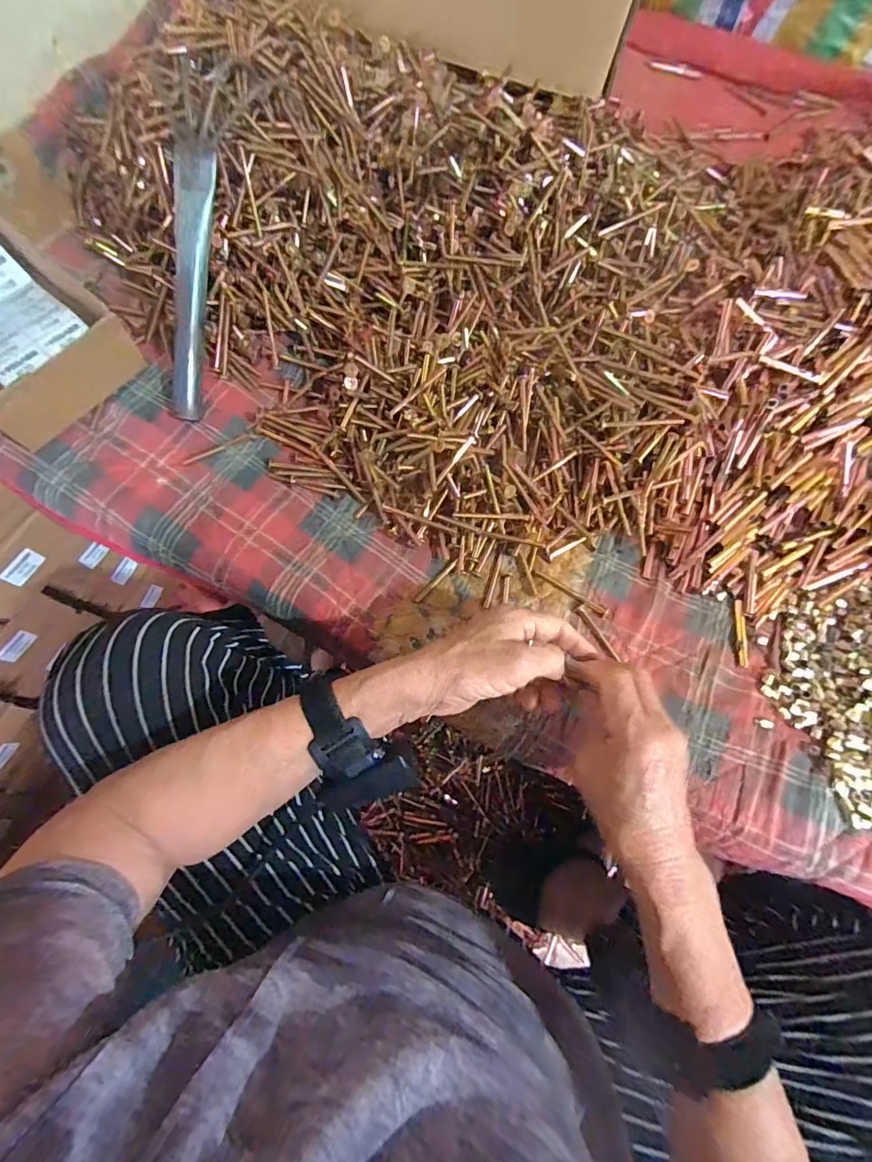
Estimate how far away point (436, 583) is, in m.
0.42
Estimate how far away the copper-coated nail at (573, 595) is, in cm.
42.2
